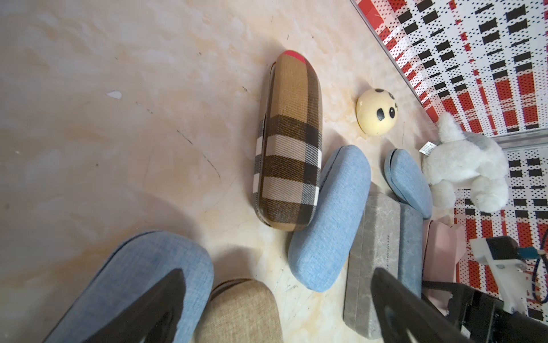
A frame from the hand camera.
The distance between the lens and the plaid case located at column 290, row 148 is 0.16 m.
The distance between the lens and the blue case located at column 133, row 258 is 0.10 m.
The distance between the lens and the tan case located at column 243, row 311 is 0.13 m.
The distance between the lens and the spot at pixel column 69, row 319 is 0.09 m.
